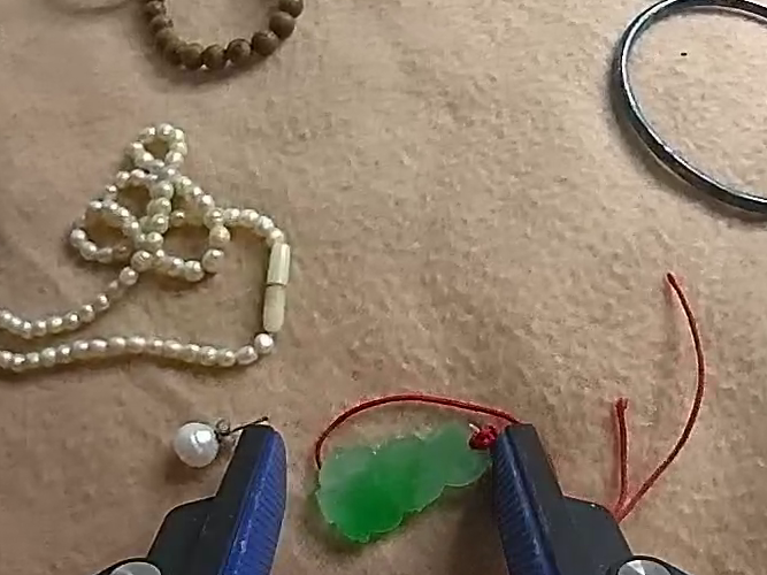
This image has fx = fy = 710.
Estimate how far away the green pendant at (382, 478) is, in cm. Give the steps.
Real size ≈ 3.1 cm
Edges: (322, 514), (469, 428)
Apparent size = sqrt((469 - 322)^2 + (514 - 428)^2) = 170 px
Distance = focal length * real size / apparent size = 710 * 3.1 / 170 = 12.9 cm
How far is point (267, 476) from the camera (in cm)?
10.5
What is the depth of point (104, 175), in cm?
16.3
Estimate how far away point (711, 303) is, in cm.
13.3
